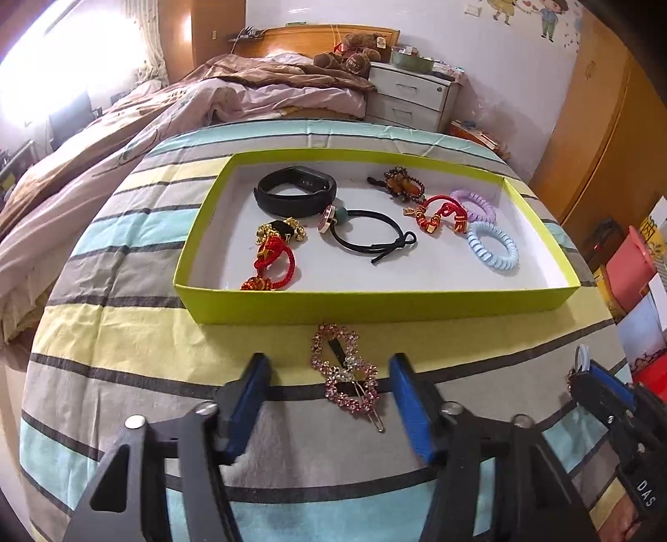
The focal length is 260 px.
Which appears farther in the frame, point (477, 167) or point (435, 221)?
point (477, 167)

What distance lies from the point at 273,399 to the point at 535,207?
1.244ft

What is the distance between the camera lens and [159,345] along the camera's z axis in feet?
0.398

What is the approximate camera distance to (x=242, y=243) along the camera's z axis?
168mm

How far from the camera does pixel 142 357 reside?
0.377 feet

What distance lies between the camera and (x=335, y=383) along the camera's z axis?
0.121 m

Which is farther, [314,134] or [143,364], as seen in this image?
[314,134]

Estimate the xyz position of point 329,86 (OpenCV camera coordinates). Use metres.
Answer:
(-0.004, -0.903, 0.859)

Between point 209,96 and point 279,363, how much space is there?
74.7 centimetres

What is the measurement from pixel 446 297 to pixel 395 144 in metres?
0.270

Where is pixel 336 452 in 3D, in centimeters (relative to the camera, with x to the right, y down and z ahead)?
(0.3, 7.4, 10.2)

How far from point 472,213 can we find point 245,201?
0.201m

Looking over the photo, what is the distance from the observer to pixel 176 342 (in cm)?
12.4

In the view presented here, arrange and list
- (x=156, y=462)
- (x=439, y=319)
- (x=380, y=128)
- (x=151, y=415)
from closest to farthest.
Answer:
(x=156, y=462), (x=151, y=415), (x=439, y=319), (x=380, y=128)

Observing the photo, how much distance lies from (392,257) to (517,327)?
106 mm

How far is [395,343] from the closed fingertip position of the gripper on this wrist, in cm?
3.6

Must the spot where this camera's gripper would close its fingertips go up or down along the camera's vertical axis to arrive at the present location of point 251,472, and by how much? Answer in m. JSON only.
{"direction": "down", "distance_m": 0.048}

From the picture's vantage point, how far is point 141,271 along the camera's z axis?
14.8cm

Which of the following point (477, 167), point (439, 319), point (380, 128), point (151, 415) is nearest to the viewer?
point (151, 415)

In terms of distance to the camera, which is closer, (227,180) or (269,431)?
(269,431)

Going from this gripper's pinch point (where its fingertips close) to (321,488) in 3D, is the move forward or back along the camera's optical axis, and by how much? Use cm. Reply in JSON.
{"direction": "back", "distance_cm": 4.0}

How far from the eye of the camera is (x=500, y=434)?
0.061m

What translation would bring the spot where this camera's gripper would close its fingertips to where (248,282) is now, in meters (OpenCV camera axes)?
(-0.045, -0.040, 0.005)

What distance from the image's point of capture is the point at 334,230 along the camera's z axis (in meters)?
0.169

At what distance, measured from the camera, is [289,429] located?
0.107 meters

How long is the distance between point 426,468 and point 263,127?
16.08 inches

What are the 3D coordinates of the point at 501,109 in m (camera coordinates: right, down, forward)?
(0.988, -1.056, 0.942)
